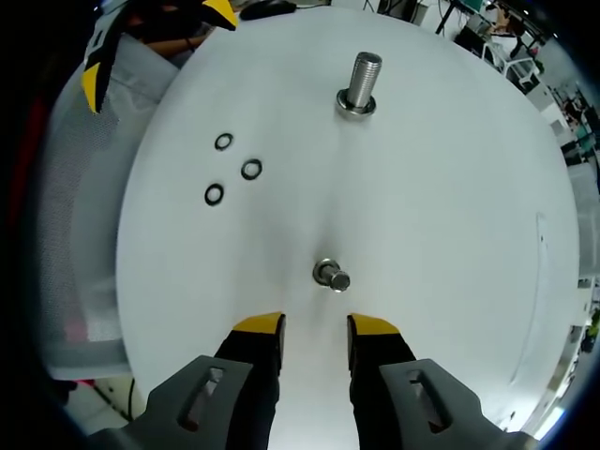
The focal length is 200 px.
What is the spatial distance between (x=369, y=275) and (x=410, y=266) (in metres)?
0.035

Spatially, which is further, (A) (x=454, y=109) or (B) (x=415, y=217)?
(A) (x=454, y=109)

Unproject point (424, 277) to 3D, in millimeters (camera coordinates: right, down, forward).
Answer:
(95, 39, 139)

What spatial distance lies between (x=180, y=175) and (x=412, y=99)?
254mm

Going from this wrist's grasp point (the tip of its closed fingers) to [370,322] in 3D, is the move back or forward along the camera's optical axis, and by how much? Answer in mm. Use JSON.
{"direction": "back", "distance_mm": 36}

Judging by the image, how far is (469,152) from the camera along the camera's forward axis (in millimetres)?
158

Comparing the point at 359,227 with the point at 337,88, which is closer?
the point at 359,227

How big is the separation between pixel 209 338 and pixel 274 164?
0.153 meters

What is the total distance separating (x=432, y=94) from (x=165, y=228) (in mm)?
332

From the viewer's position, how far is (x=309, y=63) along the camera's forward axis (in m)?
0.173

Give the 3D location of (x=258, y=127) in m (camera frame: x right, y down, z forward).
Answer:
(-0.044, -0.090, 0.158)

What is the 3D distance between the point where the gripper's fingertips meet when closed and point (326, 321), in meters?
0.015

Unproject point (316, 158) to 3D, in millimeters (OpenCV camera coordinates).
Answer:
(7, -56, 153)

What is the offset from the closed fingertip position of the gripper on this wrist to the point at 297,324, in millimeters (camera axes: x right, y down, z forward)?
(-11, 9, 9)

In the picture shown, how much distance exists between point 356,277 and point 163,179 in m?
0.195

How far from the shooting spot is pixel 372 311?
0.135m

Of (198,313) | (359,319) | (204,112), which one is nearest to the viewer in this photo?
(359,319)

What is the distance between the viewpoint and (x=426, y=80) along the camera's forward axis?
0.174 metres

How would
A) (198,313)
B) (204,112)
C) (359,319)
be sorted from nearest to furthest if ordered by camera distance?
(359,319)
(198,313)
(204,112)

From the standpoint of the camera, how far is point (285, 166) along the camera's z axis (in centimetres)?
15.2

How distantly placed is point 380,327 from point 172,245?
0.547 feet

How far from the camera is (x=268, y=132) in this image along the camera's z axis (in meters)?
0.157

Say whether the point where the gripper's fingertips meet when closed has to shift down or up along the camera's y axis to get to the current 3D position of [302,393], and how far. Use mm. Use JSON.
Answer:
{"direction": "down", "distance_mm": 76}

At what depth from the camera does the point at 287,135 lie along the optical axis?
15.6 cm

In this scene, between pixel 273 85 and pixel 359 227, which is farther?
pixel 273 85

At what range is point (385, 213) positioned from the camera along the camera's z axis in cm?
14.6

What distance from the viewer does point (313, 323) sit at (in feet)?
0.440
